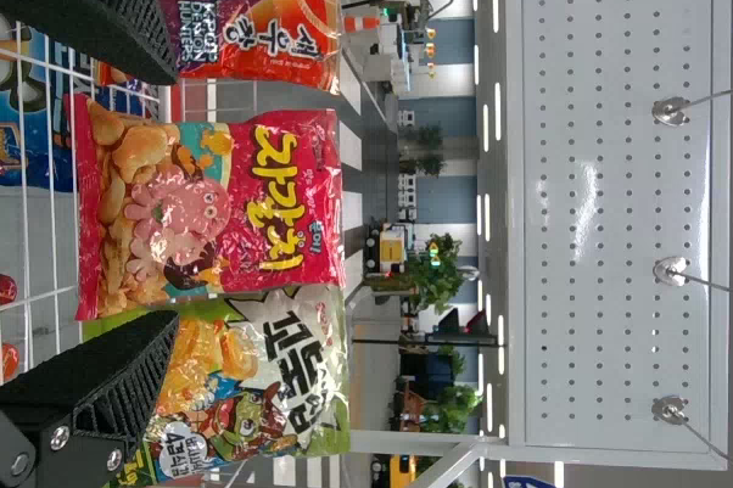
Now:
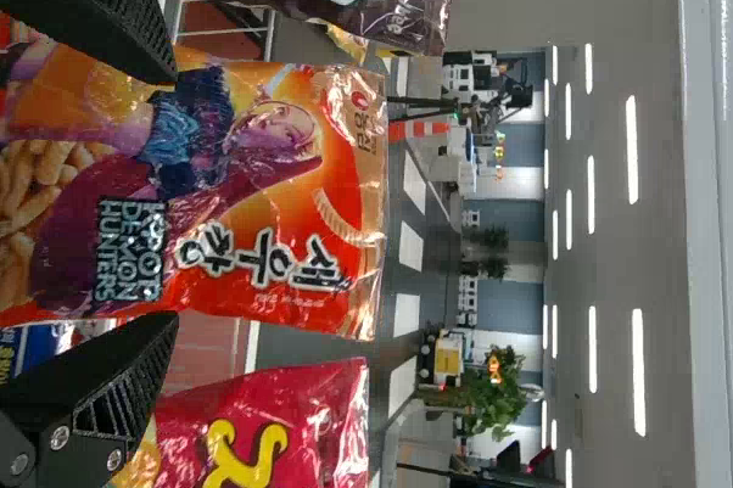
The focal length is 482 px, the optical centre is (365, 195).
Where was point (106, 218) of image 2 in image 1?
[182, 11]
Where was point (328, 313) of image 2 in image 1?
[312, 73]
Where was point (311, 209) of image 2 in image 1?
[297, 9]
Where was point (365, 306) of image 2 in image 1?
[333, 72]
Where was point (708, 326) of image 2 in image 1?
[515, 57]
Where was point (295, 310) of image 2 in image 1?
[293, 70]
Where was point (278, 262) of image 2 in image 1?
[282, 39]
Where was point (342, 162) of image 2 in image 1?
out of view
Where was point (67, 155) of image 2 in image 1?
out of view
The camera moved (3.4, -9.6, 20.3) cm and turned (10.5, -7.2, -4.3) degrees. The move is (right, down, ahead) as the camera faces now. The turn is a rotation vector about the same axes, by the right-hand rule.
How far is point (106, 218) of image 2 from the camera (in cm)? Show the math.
In image 1: (182, 11)
Lens distortion: small
Without the rotation = (182, 11) rotated by (-10.5, 7.2, 4.3) degrees = (266, 102)
Parallax in x = 266 - 106 = 160 px
Pixels from centre = 266 - 365 = -99 px
Depth = (focal length * move right - pixels from centre * move ahead) / parallax = (482 * 3.4 - (-99) * 20.3) / 160 = (1638.8 - (-2009.7)) / 160 = 3648.5 / 160 = 22.8 cm
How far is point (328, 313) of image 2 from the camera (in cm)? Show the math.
In image 1: (312, 73)
Lens distortion: small
Without the rotation = (312, 73) rotated by (-10.5, 7.2, 4.3) degrees = (379, 163)
Parallax in y = 163 - 313 = -150 px
Pixels from centre = 163 - 195 = -32 px
Depth = (focal length * move down - pixels from centre * move ahead) / parallax = (482 * (-9.6) - (-32) * 20.3) / (-150) = (-4627.2 - (-649.6)) / (-150) = -3977.6 / (-150) = 26.5 cm
